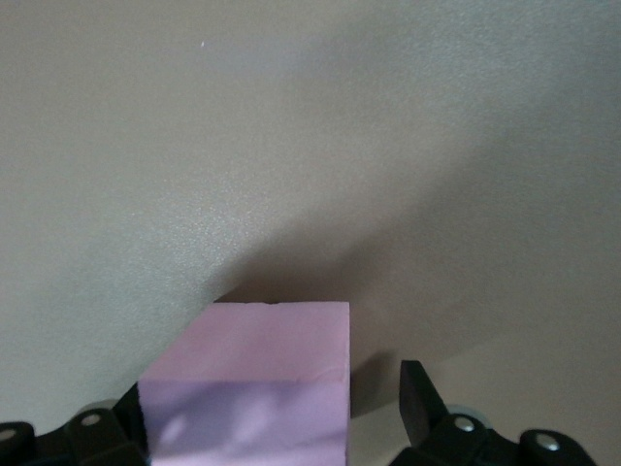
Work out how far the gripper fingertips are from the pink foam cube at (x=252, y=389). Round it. About 6 cm straight-line.
